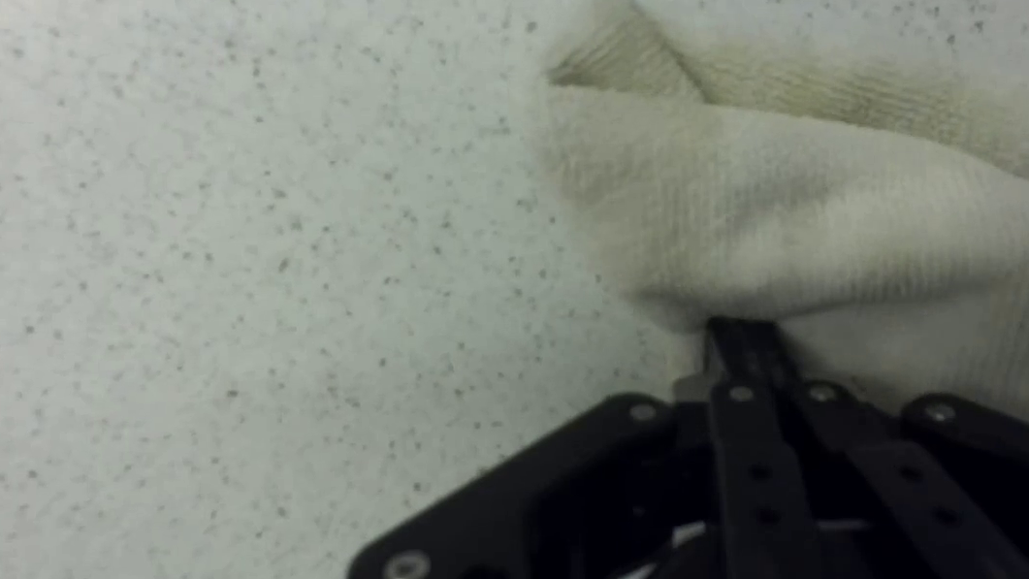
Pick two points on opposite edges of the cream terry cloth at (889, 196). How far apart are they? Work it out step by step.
Real size ~ 7.3 cm
Endpoints: (855, 380), (914, 64)
Apparent size = sqrt((914 - 855)**2 + (380 - 64)**2) = 321 px
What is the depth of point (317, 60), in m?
0.163
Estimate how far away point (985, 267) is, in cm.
14.4
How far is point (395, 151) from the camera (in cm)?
16.9
